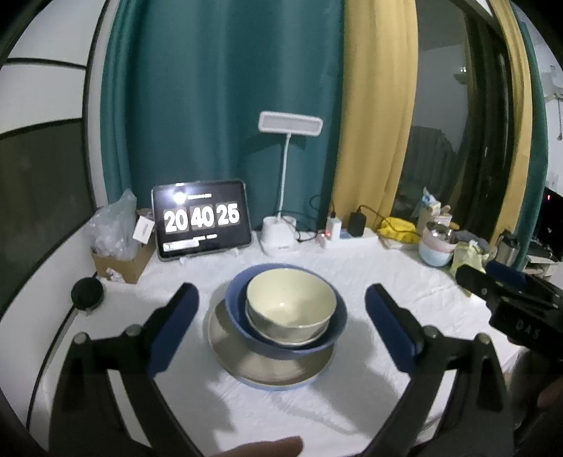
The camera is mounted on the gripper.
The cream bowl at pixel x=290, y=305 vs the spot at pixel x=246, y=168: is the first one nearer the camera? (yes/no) yes
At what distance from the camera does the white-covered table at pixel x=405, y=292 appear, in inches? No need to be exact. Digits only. 17
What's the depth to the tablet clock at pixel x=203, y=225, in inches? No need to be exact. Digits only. 20
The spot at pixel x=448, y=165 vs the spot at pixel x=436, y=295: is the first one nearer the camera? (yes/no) no
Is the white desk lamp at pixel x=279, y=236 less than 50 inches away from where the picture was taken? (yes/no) yes
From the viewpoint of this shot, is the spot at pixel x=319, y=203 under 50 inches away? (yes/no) yes
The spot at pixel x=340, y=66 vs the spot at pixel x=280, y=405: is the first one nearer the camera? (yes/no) no
